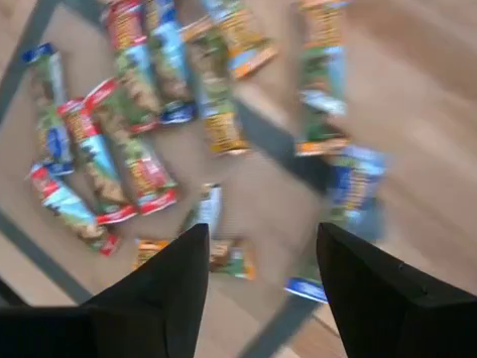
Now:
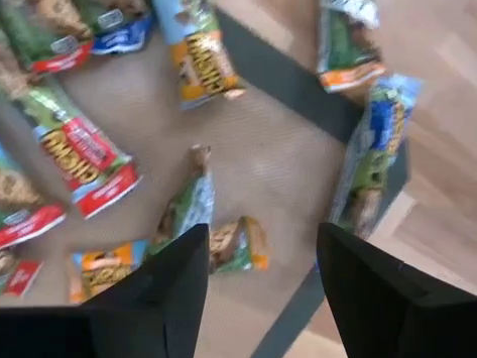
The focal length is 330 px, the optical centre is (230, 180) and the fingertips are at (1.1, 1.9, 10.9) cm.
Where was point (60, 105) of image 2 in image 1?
[142, 149]
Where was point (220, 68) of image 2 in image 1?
[229, 135]
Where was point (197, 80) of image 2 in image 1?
[214, 141]
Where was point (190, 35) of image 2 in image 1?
[211, 115]
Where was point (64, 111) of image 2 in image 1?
[143, 153]
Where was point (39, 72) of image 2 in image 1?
[135, 131]
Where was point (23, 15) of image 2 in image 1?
[131, 103]
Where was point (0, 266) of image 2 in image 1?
[99, 234]
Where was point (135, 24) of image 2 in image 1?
[187, 108]
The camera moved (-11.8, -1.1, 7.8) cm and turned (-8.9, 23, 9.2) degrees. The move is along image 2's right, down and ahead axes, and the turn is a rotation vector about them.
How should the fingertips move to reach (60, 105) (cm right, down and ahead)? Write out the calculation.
Match in image 1: (142, 149)
Lens distortion: small
With the camera's turn undone = (142, 149) rotated by (8.9, -23, -9.2) degrees = (-42, 113)
Disparity in x = -42 - 60 = -102 px
Pixels from centre = -42 - 230 = -272 px
Depth = (focal length × move right - pixels from centre × move ahead) / disparity = (330 × (-11.8) - (-272) × 7.8) / (-102) = (-3894 - (-2121.6)) / (-102) = -1772.4 / (-102) = 17.4 cm
Right of the camera = (x - centre x) × depth / focal length = (60 - 230) × 17.4 / 330 = -9.0 cm
Down from the camera = (y - centre y) × depth / focal length = (105 - 180) × 17.4 / 330 = -4.0 cm
Offset = (right, down, depth) - fingertips = (-9.0, -4.0, 17.4) - (1.1, 1.9, 10.9) = (-10.1, -5.9, 6.5) cm
If I closed now, would that point be between the fingertips? no
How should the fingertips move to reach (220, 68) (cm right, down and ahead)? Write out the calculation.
Match in image 1: (229, 135)
Lens distortion: small
With the camera's turn undone = (229, 135) rotated by (8.9, -23, -9.2) degrees = (73, 86)
Disparity in x = 73 - 220 = -147 px
Pixels from centre = 73 - 230 = -157 px
Depth = (focal length × move right - pixels from centre × move ahead) / disparity = (330 × (-11.8) - (-157) × 7.8) / (-147) = (-3894 - (-1224.6)) / (-147) = -2669.4 / (-147) = 18.2 cm
Right of the camera = (x - centre x) × depth / focal length = (220 - 230) × 18.2 / 330 = -0.6 cm
Down from the camera = (y - centre y) × depth / focal length = (68 - 180) × 18.2 / 330 = -6.2 cm
Offset = (right, down, depth) - fingertips = (-0.6, -6.2, 18.2) - (1.1, 1.9, 10.9) = (-1.7, -8.1, 7.3) cm
If I closed now, would that point be between the fingertips? no
